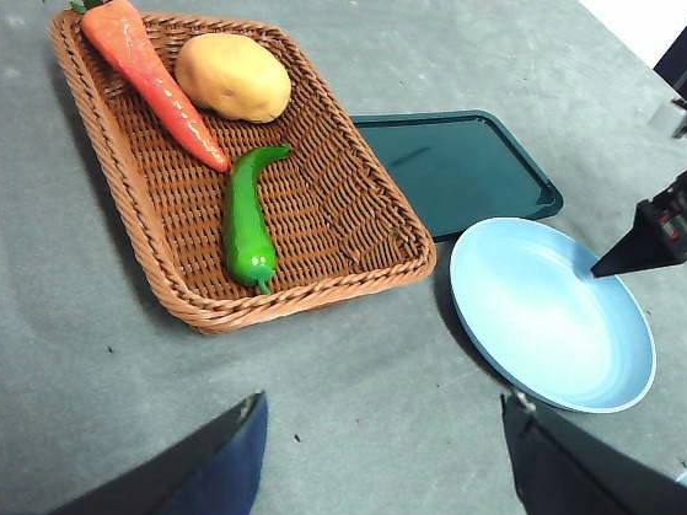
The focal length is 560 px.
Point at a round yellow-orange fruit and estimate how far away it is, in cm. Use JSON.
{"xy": [235, 75], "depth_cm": 43.3}
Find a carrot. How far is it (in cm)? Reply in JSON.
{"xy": [157, 82], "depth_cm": 40.3}
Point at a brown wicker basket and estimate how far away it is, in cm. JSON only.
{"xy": [355, 278], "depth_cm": 35.1}
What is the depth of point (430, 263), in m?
0.394
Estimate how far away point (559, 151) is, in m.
0.691
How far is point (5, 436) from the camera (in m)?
0.284
